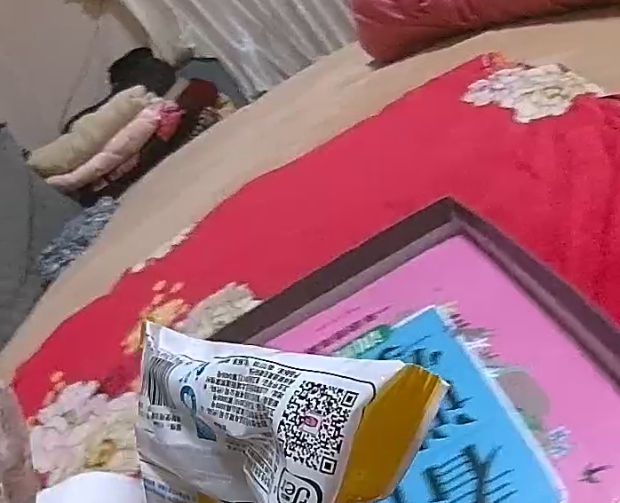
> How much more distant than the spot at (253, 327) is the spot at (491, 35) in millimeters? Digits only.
490
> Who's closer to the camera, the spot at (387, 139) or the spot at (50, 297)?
spot at (387, 139)
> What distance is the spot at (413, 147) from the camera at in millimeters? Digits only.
578
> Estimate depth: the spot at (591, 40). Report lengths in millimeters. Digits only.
616
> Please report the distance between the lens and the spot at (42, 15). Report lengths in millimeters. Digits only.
2552
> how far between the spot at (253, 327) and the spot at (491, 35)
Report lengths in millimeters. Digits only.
753
